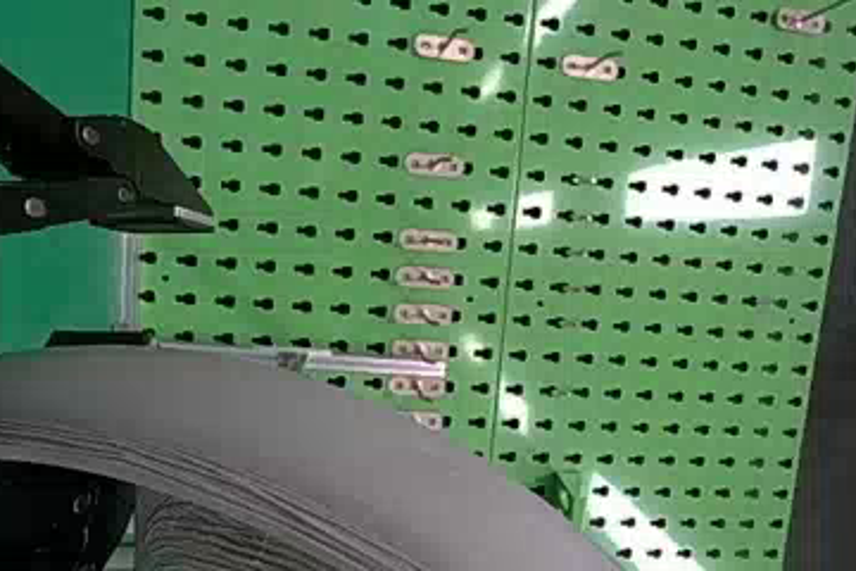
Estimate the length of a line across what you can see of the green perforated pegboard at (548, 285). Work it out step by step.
Actual size ≈ 92.6 cm
Edge pixels: (143, 285), (823, 285)
Size in the image = 823 − 143 = 680 px
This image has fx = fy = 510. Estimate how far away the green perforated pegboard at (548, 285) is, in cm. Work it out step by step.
Distance = focal length × actual size ÷ size in the image = 510 × 92.6 ÷ 680 = 69.5 cm
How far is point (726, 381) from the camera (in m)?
0.73
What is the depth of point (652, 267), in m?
0.70
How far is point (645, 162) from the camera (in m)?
0.69
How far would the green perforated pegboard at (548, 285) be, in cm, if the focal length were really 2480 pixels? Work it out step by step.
Distance = focal length × actual size ÷ size in the image = 2480 × 92.6 ÷ 680 = 337.7 cm
